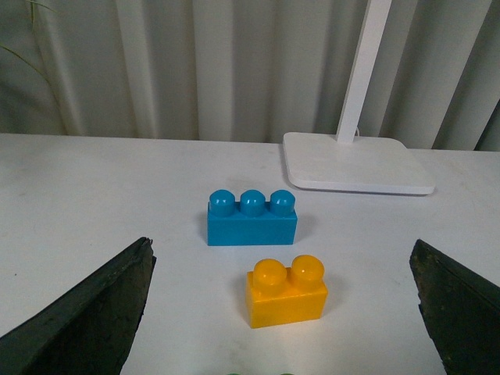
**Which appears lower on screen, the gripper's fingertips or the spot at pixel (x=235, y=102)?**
the gripper's fingertips

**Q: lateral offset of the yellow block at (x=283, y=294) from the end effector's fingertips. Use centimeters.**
1.7cm right

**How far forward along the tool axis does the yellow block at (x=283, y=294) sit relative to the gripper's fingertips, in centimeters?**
9.5cm

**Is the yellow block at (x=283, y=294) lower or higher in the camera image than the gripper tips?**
lower

